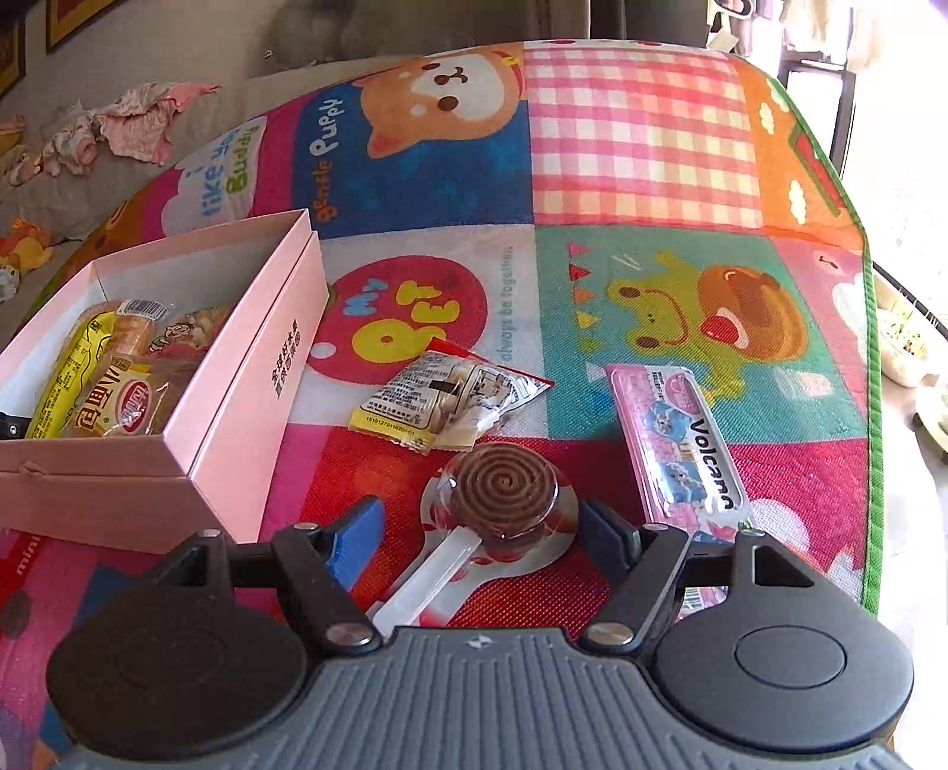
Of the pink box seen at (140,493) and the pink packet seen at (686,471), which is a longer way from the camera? pink packet
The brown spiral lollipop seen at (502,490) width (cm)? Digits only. 4.1
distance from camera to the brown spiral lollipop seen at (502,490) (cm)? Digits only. 15.6
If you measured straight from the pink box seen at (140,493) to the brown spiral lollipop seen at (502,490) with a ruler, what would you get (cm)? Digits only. 13.0
